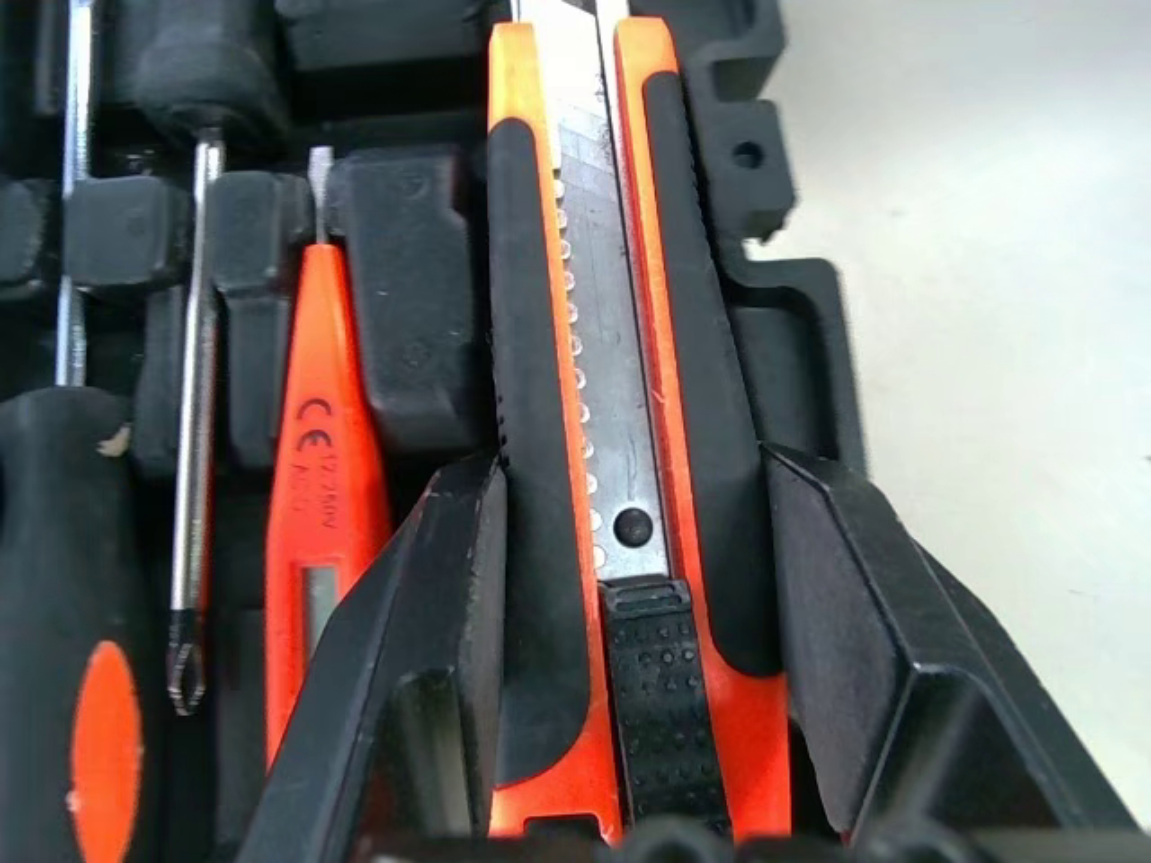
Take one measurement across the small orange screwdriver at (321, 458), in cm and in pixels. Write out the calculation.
Real size ~ 1.5 cm
Opposite edges: (277, 454), (381, 465)
Apparent size = sqrt((381 - 277)**2 + (465 - 454)**2) = 105 px
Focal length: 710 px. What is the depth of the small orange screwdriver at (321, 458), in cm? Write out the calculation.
Distance = focal length * real size / apparent size = 710 * 1.5 / 105 = 10.1 cm
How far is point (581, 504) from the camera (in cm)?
8.8
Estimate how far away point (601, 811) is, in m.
0.080
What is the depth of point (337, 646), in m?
0.060
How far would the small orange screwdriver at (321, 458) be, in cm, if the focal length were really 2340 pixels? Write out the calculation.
Distance = focal length * real size / apparent size = 2340 * 1.5 / 105 = 33.4 cm
